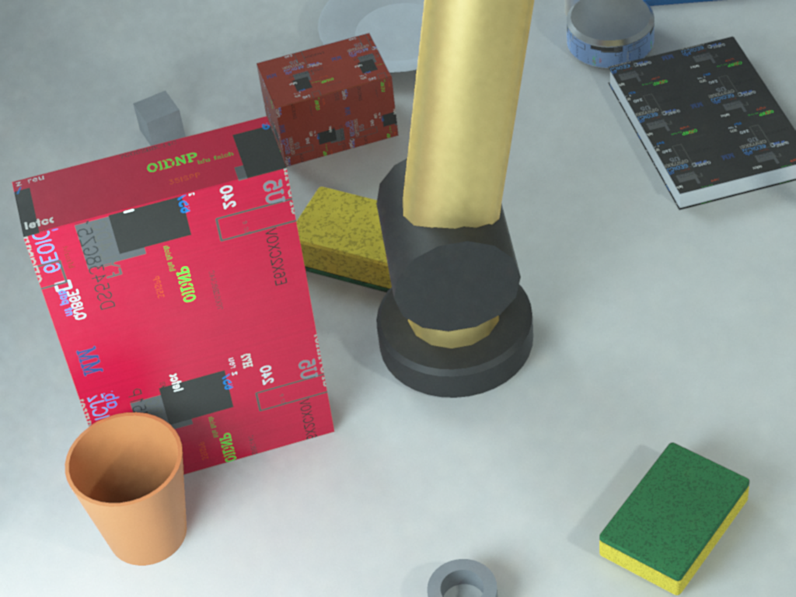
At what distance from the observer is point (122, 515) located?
1.275 metres

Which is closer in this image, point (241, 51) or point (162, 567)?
point (162, 567)

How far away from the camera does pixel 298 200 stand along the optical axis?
5.267 feet

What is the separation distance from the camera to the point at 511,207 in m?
1.575

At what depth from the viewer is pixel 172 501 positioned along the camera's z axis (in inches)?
51.09

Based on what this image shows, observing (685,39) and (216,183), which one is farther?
(685,39)

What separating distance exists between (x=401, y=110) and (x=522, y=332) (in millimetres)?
343

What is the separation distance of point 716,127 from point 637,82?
0.316 ft

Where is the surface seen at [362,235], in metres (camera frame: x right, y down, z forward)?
(-0.031, -0.055, 1.514)

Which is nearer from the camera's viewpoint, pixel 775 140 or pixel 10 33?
pixel 775 140

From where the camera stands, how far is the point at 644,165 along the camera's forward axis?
5.239ft

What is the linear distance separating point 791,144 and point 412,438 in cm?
45.5

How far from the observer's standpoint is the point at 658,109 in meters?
1.617

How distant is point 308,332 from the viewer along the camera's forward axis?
4.342 ft

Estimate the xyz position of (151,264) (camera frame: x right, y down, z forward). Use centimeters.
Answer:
(-17.3, -2.4, 122.9)

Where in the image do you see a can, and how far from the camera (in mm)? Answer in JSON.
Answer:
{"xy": [609, 31], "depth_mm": 1678}

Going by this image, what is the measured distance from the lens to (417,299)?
1.349 m

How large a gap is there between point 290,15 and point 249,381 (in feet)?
1.891

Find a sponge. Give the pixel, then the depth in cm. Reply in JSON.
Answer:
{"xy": [674, 518], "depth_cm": 129.8}
